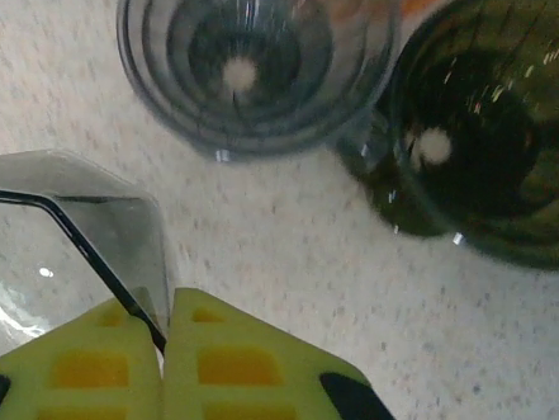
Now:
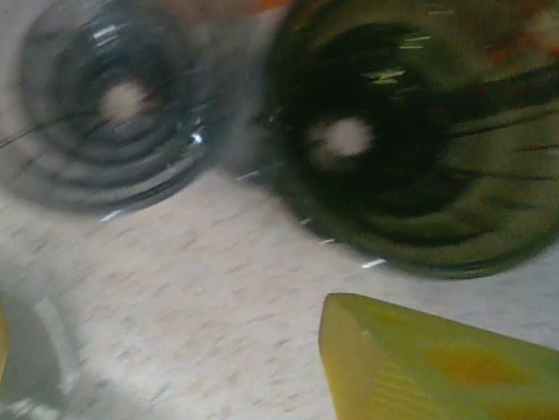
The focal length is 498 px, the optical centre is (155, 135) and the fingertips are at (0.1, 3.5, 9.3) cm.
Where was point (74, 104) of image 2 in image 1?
[205, 65]
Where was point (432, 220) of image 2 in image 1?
[512, 223]
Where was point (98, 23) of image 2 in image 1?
[246, 0]
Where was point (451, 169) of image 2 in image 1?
[536, 186]
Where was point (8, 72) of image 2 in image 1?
[167, 24]
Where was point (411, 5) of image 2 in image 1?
[527, 40]
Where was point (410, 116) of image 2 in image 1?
[500, 135]
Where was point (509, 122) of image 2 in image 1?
out of view
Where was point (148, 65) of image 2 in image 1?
[279, 46]
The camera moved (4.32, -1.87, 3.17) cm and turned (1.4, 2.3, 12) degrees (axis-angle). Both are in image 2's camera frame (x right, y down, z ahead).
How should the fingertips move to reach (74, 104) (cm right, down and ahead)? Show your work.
Same point in image 1: (205, 65)
Lens distortion: small
Corrected for the turn = (205, 65) rotated by (-1.4, -2.3, -12) degrees = (171, 71)
Shift in x = 171 - 74 = 97 px
Pixels from centre = 171 - 155 = 16 px
Depth = (focal length * move right - pixels from centre * move ahead) / shift = (498 * 4.32 - 16 * 3.17) / 97 = (2151.36 - 50.72) / 97 = 2100.64 / 97 = 21.7 cm
Right of the camera = (x - centre x) * depth / focal length = (74 - 155) * 21.7 / 498 = -3.5 cm
Down from the camera = (y - centre y) * depth / focal length = (104 - 135) * 21.7 / 498 = -1.4 cm
From the fingertips = (right, down, depth) - fingertips = (-3.5, -1.4, 21.7) - (0.1, 3.5, 9.3) = (-3.6, -4.9, 12.4) cm
If I closed now, would that point be between the fingertips? no
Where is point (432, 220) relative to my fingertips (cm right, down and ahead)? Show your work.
Same point in image 1: (512, 223)
Lens distortion: small
Corrected for the turn = (512, 223) rotated by (-1.4, -2.3, -12) degrees = (495, 161)
Shift in x = 495 - 432 = 63 px
Pixels from centre = 495 - 155 = 340 px
Depth = (focal length * move right - pixels from centre * move ahead) / shift = (498 * 4.32 - 340 * 3.17) / 63 = (2151.36 - 1077.8) / 63 = 1073.56 / 63 = 17.0 cm
Right of the camera = (x - centre x) * depth / focal length = (432 - 155) * 17.0 / 498 = 9.5 cm
Down from the camera = (y - centre y) * depth / focal length = (220 - 135) * 17.0 / 498 = 2.9 cm
From the fingertips = (right, down, depth) - fingertips = (9.5, 2.9, 17.0) - (0.1, 3.5, 9.3) = (9.4, -0.6, 7.7) cm
If I closed now, would that point be between the fingertips? no
